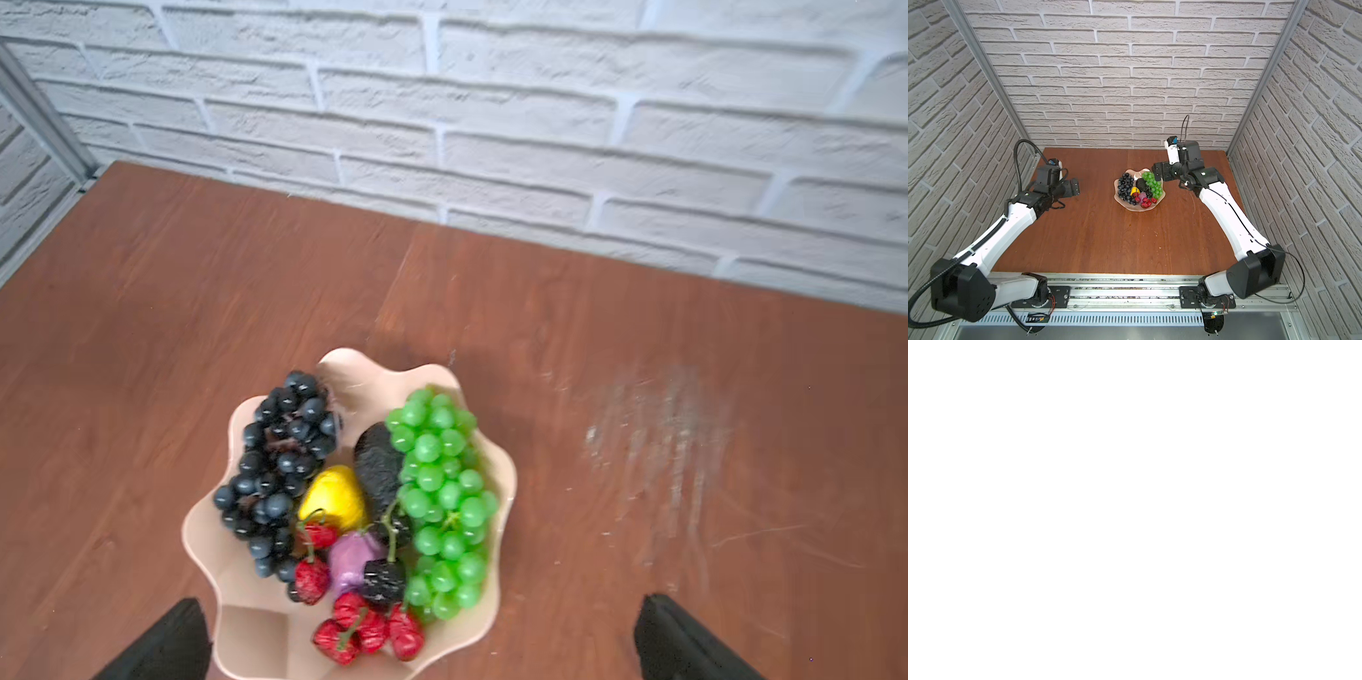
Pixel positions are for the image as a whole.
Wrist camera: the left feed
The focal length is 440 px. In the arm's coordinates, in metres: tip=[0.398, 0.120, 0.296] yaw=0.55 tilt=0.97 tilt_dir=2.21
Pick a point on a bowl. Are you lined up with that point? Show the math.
Bowl: at (254, 655)
Where the gripper would land if lowered straight down: (462, 624)
Error right in the picture ≈ -0.145 m
Error up in the picture ≈ -0.017 m
Picture right, in the arm's axes = (cos(yaw), sin(yaw)) = (cos(0.55), sin(0.55)) = (0.853, 0.523)
Picture up, in the arm's axes = (-sin(yaw), cos(yaw)) = (-0.523, 0.853)
Move = error right * picture right + error up * picture up = -0.145 * (0.853, 0.523) + (-0.017) * (-0.523, 0.853) = (-0.115, -0.090) m
Goal = tip + move = (0.398, 0.120) + (-0.115, -0.090) = (0.283, 0.030) m
Length of the move = sqrt((-0.115)^2 + (-0.090)^2) = 0.146 m
Lined up (within 0.02 m)? 0.146 >= 0.02, so no
